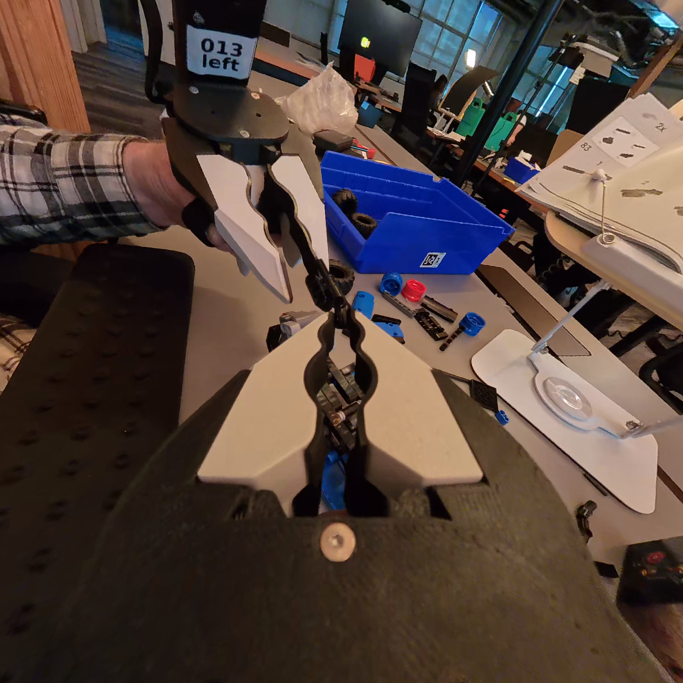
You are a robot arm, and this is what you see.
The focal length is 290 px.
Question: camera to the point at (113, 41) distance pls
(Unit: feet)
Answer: 13.5

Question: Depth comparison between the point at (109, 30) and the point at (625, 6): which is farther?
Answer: point at (625, 6)

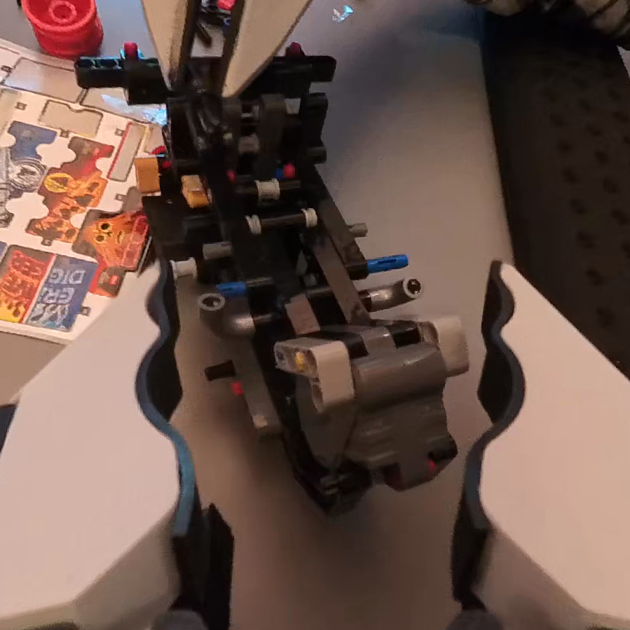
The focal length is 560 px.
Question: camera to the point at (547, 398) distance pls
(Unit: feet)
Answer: 0.3

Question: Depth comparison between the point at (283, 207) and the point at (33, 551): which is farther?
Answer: point at (283, 207)

